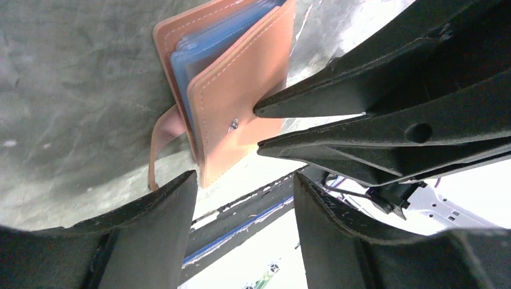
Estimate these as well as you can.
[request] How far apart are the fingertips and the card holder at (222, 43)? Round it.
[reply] 7 centimeters.
